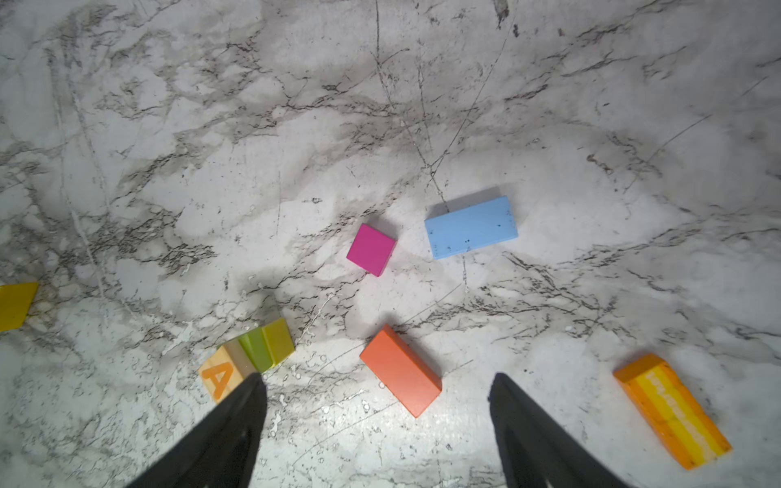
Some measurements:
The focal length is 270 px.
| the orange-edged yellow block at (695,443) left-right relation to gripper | right |
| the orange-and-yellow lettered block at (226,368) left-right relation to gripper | left |
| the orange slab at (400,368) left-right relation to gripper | right |
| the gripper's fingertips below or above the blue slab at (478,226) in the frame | below |
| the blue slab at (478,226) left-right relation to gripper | right |
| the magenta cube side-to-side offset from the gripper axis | left 0.003 meters |
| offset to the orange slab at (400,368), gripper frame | right 0.017 meters, down 0.089 meters and forward 0.078 meters |
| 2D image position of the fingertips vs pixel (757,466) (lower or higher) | higher |
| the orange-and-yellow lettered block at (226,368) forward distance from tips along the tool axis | 0.066 meters |
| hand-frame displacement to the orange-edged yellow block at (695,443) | right 0.193 meters, down 0.092 meters and forward 0.031 meters |
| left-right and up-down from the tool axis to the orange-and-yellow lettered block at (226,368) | left 0.102 meters and down 0.072 meters |
